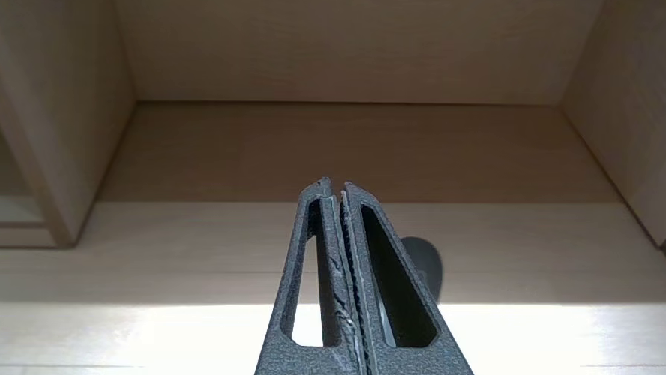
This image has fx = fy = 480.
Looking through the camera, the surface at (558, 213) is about 107.1 cm away.
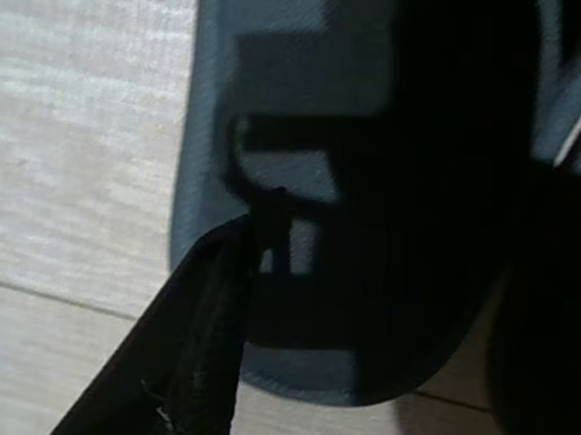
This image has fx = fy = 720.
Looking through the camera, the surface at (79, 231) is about 19.0 cm away.
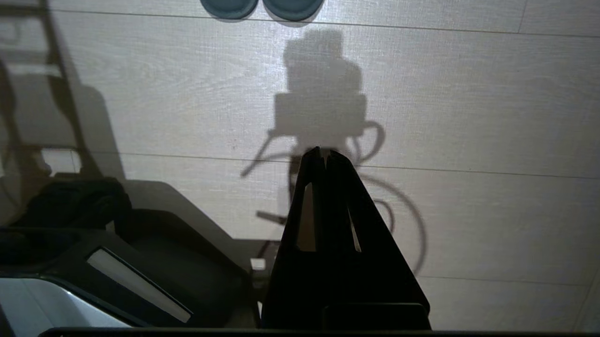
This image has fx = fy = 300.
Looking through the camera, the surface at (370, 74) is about 41.9 cm away.
